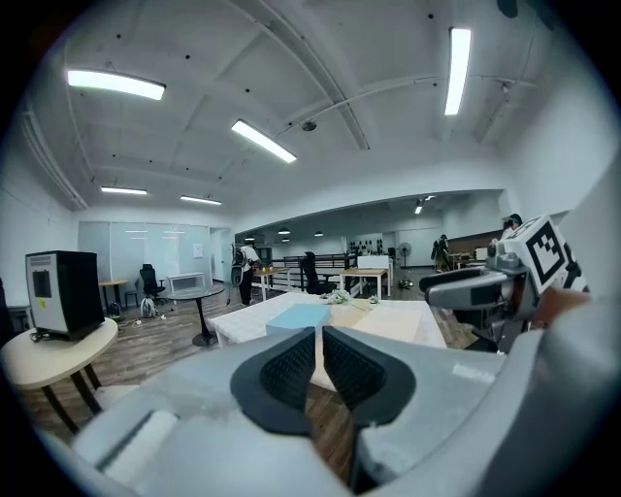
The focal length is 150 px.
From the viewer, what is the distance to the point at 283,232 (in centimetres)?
565.6

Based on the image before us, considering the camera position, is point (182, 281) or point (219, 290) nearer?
point (219, 290)

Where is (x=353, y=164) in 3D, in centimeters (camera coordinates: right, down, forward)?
(84.1, -200.0, 293.7)

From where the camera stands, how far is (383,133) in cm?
232.6

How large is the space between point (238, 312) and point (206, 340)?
53.58 inches

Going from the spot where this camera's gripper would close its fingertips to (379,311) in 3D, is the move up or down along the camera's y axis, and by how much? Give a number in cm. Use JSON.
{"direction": "down", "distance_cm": 24.1}

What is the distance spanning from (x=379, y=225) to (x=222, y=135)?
5809 mm

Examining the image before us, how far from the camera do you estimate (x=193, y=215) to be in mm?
4136

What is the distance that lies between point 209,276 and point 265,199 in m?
3.441

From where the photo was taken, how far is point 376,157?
2.660 meters

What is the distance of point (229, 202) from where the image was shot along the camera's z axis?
17.246ft

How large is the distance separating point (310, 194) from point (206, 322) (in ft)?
11.769

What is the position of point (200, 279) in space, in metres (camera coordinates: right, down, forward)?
(-3.725, 0.821, 3.971)

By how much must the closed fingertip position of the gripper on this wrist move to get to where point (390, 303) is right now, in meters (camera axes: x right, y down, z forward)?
(0.510, 0.294, 0.821)

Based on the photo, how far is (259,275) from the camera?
10.546ft

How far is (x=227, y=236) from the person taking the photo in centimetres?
537.4

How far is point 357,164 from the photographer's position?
289.5 centimetres

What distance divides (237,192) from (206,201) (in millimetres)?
1594

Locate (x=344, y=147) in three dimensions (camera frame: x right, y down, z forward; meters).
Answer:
(0.674, -2.497, 2.954)

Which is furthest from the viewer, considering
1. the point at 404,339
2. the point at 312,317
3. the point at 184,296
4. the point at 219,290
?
the point at 219,290

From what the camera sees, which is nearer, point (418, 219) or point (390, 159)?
point (390, 159)

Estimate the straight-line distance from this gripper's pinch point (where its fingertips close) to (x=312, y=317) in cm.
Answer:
63.9

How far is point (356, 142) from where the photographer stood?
2.575 meters

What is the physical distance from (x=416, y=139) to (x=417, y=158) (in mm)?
470

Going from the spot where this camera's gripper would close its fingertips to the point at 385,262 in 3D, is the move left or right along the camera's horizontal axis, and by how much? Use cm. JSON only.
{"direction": "right", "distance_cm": 128.1}

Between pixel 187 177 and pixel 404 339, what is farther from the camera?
pixel 187 177

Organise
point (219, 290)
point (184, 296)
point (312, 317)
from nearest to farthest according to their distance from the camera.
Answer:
point (312, 317), point (184, 296), point (219, 290)
